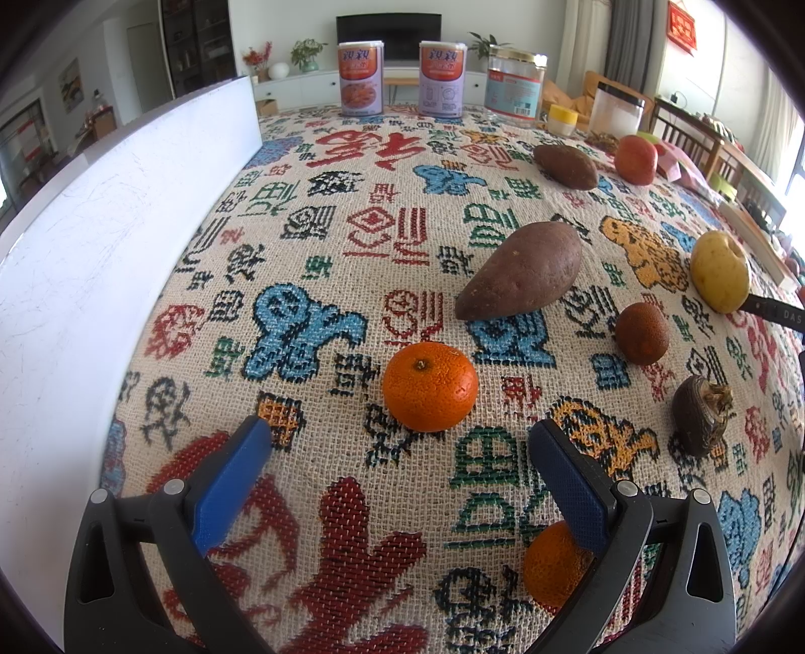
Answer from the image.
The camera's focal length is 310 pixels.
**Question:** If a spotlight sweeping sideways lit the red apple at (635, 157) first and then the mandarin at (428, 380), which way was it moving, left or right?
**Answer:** left

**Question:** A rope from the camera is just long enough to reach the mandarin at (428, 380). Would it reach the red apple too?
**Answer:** no

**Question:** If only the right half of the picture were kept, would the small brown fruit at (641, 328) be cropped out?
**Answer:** no

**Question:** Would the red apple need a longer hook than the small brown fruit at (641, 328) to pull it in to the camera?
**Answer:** yes

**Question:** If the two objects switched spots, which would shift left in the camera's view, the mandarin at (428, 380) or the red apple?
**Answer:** the red apple

